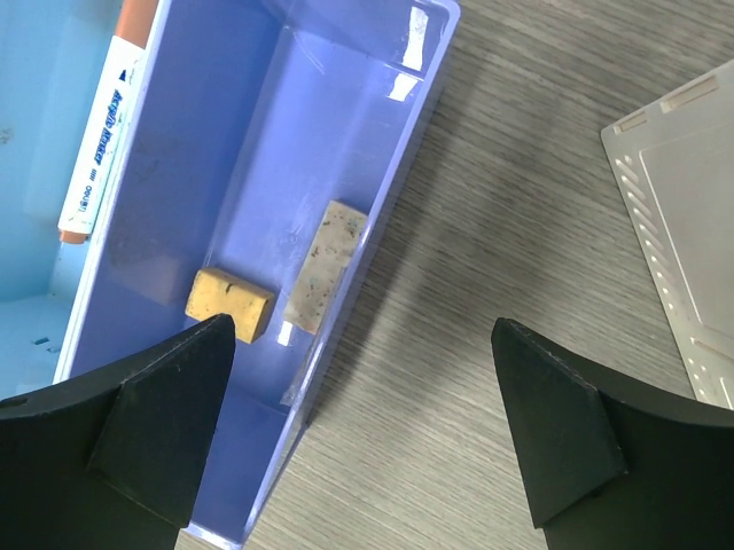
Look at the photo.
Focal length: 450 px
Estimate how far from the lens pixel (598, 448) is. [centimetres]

In this image, the depth of pixel (598, 448) is roughly 8.2 centimetres.

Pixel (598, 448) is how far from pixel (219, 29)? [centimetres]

The distance separating pixel (219, 29) and pixel (598, 448) is roughly 15.5 centimetres.

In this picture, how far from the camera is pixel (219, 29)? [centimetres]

The distance from the camera to pixel (219, 29) is 14.2 centimetres.

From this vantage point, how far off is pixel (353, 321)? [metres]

Seen from the camera, pixel (353, 321) lies at a depth of 0.199 metres.

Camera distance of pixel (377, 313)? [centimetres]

Looking through the camera, pixel (377, 313) is about 19.7 centimetres away.

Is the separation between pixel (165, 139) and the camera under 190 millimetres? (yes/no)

yes

